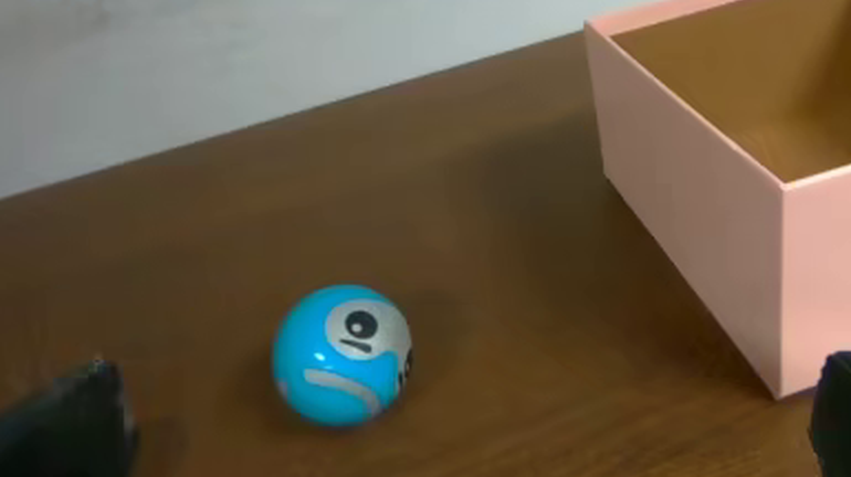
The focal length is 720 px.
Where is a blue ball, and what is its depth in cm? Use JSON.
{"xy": [343, 354], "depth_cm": 28.6}
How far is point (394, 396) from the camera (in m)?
0.301
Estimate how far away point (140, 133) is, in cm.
59.5
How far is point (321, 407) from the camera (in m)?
0.289
